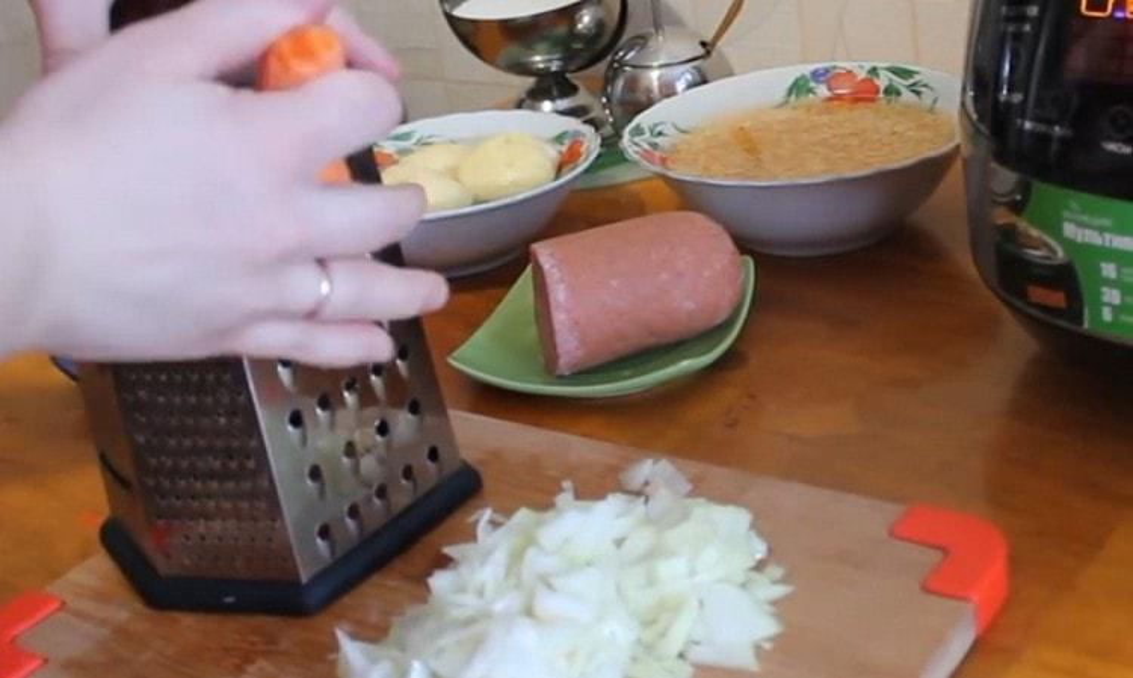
**Question:** Would you say the orange carrot piece at pixel (305, 68) is wider than 0.08 m? Return a boolean.
**Answer:** False

**Question:** Along its longest axis, how long is the peeled potato at pixel (506, 166)?
**Answer:** Approx. 0.06 m

